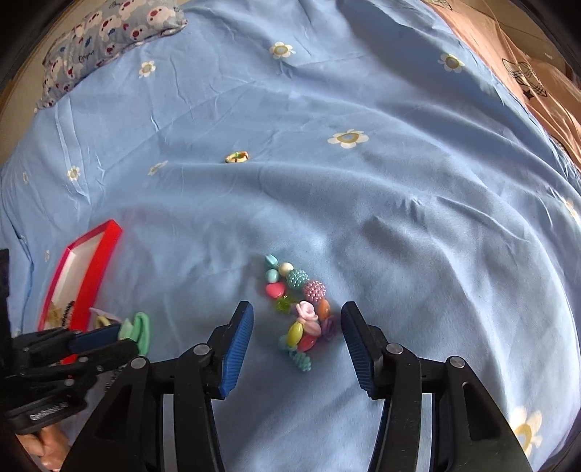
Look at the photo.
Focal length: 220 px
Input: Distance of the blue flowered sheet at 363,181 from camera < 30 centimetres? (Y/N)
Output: Y
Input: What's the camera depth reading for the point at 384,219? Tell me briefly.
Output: Its depth is about 14 centimetres.
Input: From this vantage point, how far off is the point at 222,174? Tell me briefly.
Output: 23 centimetres or so.
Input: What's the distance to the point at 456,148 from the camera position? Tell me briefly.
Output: Roughly 21 centimetres.
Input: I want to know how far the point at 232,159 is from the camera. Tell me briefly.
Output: 25 centimetres.
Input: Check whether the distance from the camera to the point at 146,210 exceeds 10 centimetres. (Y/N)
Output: Y
